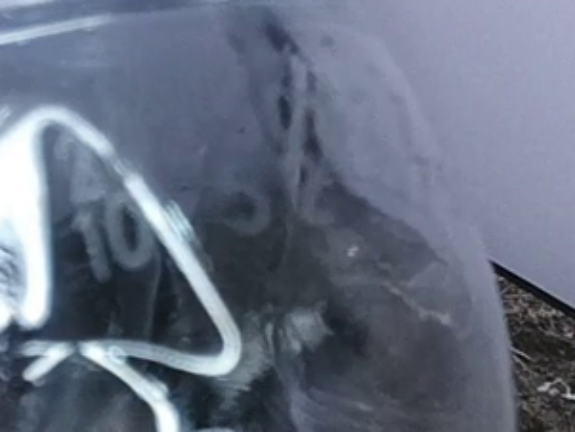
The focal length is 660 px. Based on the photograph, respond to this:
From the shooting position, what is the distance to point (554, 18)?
565 mm

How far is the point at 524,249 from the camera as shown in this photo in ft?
2.31

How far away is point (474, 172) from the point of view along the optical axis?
2.394 ft

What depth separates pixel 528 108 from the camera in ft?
2.08

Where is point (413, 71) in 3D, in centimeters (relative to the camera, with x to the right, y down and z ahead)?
(15.0, -16.9, 75.5)

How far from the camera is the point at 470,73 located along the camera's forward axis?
681 millimetres

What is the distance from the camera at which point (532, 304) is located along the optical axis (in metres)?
0.65

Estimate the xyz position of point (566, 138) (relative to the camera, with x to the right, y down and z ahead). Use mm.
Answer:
(276, -77, 608)

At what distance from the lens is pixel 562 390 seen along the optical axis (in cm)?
54.9

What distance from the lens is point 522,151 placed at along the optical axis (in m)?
0.66

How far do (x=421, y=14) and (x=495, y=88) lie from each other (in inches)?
4.86

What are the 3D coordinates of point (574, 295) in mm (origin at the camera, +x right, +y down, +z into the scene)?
(310, 81, 660)

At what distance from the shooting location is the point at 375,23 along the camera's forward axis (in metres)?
0.77
